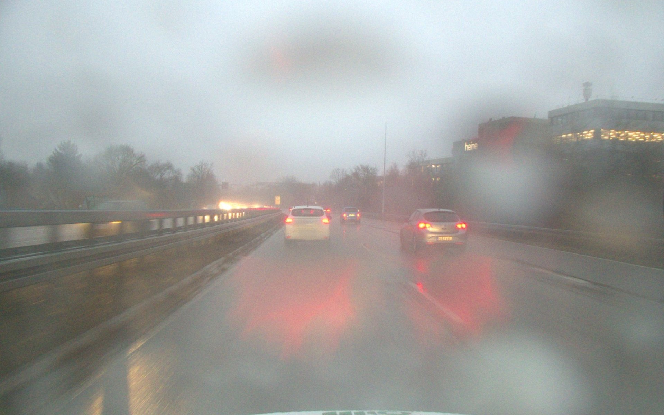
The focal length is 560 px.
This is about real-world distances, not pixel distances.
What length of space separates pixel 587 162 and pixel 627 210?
565 centimetres

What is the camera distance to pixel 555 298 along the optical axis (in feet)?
31.4

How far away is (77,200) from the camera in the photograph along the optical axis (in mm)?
48761

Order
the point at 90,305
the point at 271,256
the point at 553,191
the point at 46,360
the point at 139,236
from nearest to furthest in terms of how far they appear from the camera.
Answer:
the point at 46,360 < the point at 90,305 < the point at 139,236 < the point at 271,256 < the point at 553,191

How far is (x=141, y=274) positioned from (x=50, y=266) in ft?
14.0

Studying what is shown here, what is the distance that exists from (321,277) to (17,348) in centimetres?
1447

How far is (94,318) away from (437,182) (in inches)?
498

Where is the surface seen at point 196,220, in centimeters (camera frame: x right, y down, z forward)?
(-432, 47, 1720)

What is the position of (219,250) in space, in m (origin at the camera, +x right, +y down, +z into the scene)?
(-3.66, 1.36, 17.27)

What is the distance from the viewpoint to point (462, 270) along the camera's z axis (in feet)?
57.8

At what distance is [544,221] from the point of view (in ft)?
100

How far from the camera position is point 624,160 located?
2610 cm

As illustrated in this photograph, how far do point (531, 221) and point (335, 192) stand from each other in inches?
619

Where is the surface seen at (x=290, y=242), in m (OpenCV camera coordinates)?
(-1.65, 1.28, 19.69)

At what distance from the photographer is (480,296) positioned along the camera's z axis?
17514 millimetres

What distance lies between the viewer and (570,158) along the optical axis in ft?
95.0

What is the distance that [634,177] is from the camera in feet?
80.6

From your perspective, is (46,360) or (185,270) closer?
(46,360)

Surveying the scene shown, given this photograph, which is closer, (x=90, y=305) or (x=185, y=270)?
(x=90, y=305)

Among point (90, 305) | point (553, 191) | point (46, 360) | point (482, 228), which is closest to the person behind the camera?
point (46, 360)

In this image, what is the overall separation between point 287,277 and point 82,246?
10.5 meters

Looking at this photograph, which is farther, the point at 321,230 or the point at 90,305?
the point at 321,230

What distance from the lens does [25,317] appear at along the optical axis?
6.74m
